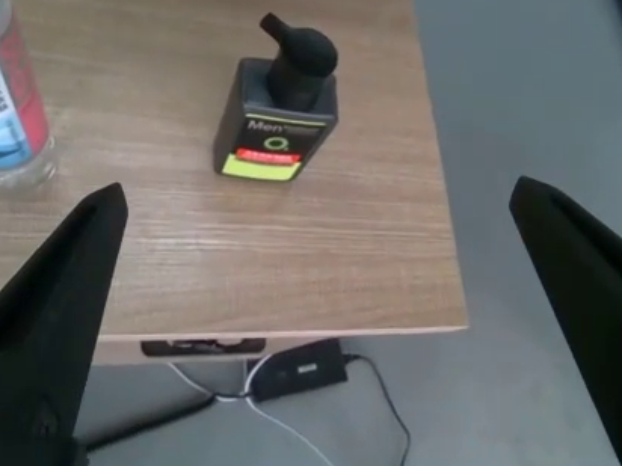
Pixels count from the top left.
Relative to the camera, pixel <216, 395> sits at a depth of 1050 millimetres.
The nearer to the camera, of pixel <11, 367> and the black pump bottle at <280, 103>, is pixel <11, 367>.
Out of pixel <589, 112> and pixel <391, 6>, the one further from the camera is pixel <589, 112>.
The distance from the camera to pixel <612, 260> is 97 millimetres.
